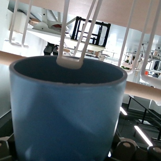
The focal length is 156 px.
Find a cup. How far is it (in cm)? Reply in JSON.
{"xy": [68, 116], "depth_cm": 7.3}
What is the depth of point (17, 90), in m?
0.078
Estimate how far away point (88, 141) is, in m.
0.080
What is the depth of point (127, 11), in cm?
40.0
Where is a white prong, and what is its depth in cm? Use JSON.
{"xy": [68, 61], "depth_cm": 11.7}
